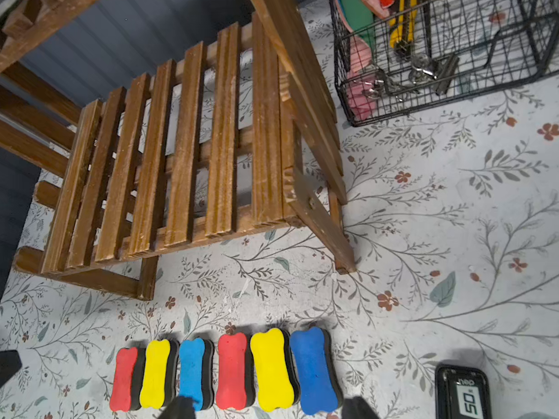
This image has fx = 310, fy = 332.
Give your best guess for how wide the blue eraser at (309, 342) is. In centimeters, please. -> 3.5 centimeters
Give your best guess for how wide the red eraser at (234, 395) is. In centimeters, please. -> 3.8 centimeters
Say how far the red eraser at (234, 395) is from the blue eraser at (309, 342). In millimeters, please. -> 97 millimeters
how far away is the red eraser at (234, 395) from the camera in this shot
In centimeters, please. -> 31.7 centimeters
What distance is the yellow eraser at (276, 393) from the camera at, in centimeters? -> 29.9 centimeters
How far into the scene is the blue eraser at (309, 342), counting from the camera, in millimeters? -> 299 millimeters
